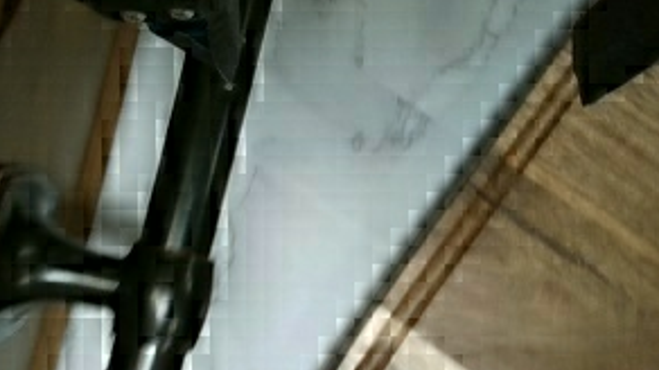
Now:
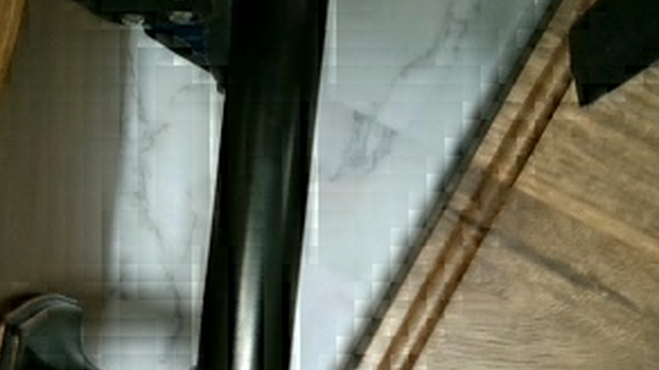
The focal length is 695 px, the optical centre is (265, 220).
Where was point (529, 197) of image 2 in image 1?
[534, 183]
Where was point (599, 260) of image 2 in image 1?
[584, 241]
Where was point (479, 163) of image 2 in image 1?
[497, 150]
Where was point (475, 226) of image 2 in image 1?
[487, 201]
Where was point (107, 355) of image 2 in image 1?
hidden
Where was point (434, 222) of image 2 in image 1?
[455, 194]
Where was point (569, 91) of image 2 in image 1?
[576, 101]
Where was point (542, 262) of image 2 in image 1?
[538, 237]
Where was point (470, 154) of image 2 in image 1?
[488, 146]
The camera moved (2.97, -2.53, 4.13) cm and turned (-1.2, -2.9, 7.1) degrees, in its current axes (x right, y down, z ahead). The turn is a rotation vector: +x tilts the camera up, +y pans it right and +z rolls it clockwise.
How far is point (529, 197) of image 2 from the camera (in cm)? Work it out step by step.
Match in image 1: (534, 183)
Lens distortion: small
Without the rotation = (534, 183) rotated by (1.2, 2.9, -7.1) degrees = (568, 132)
Parallax in y = 132 - 197 = -65 px
Pixels from centre = 132 - 220 = -88 px
Depth = (focal length * move down - pixels from centre * move ahead) / parallax = (695 * (-2.53) - (-88) * 4.13) / (-65) = (-1758.35 - (-363.44)) / (-65) = -1394.91 / (-65) = 21.5 cm
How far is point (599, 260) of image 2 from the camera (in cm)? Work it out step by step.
Match in image 1: (584, 241)
Lens distortion: small
Without the rotation = (584, 241) rotated by (1.2, 2.9, -7.1) degrees = (627, 184)
Parallax in y = 184 - 260 = -76 px
Pixels from centre = 184 - 220 = -36 px
Depth = (focal length * move down - pixels from centre * move ahead) / parallax = (695 * (-2.53) - (-36) * 4.13) / (-76) = (-1758.35 - (-148.68)) / (-76) = -1609.67 / (-76) = 21.2 cm
